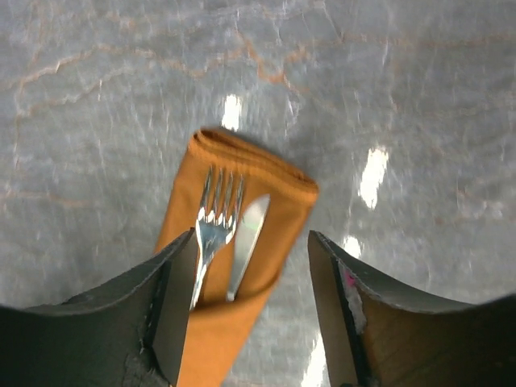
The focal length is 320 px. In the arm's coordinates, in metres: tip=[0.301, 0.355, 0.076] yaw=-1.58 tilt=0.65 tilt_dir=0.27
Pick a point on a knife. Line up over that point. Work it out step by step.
Knife: at (250, 226)
Where the gripper would land: (269, 208)
Gap right in the picture ≈ -0.012 m
Gap up in the picture ≈ -0.013 m
Picture right, in the arm's axes = (cos(yaw), sin(yaw)) = (cos(-1.58), sin(-1.58)) = (-0.009, -1.000)
Picture up, in the arm's axes = (-sin(yaw), cos(yaw)) = (1.000, -0.009)
Move = gap right × picture right + gap up × picture up = -0.012 × (-0.009, -1.000) + (-0.013) × (1.000, -0.009) = (-0.013, 0.012) m
New position = tip + move = (0.301, 0.355) + (-0.013, 0.012) = (0.288, 0.367) m
Distance to move = √((-0.013)² + 0.012²) = 0.018 m
Lined up to begin with (within 0.02 m)? 0.018 < 0.02, so yes
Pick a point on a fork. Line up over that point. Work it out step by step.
Fork: at (215, 227)
Where the gripper would land: (269, 208)
Gap right in the picture ≈ -0.035 m
Gap up in the picture ≈ -0.014 m
Picture right, in the arm's axes = (cos(yaw), sin(yaw)) = (cos(-1.58), sin(-1.58)) = (-0.009, -1.000)
Picture up, in the arm's axes = (-sin(yaw), cos(yaw)) = (1.000, -0.009)
Move = gap right × picture right + gap up × picture up = -0.035 × (-0.009, -1.000) + (-0.014) × (1.000, -0.009) = (-0.014, 0.035) m
New position = tip + move = (0.301, 0.355) + (-0.014, 0.035) = (0.287, 0.390) m
Distance to move = √((-0.014)² + 0.035²) = 0.038 m
Lined up to begin with (within 0.02 m)? 0.038 ≥ 0.02, so no
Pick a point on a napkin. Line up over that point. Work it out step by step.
Napkin: at (219, 328)
Where the gripper would land: (269, 208)
Gap right in the picture ≈ -0.034 m
Gap up in the picture ≈ -0.091 m
Picture right, in the arm's axes = (cos(yaw), sin(yaw)) = (cos(-1.58), sin(-1.58)) = (-0.009, -1.000)
Picture up, in the arm's axes = (-sin(yaw), cos(yaw)) = (1.000, -0.009)
Move = gap right × picture right + gap up × picture up = -0.034 × (-0.009, -1.000) + (-0.091) × (1.000, -0.009) = (-0.091, 0.035) m
New position = tip + move = (0.301, 0.355) + (-0.091, 0.035) = (0.210, 0.390) m
Distance to move = √((-0.091)² + 0.035²) = 0.097 m
Lined up to begin with (within 0.02 m)? 0.097 ≥ 0.02, so no
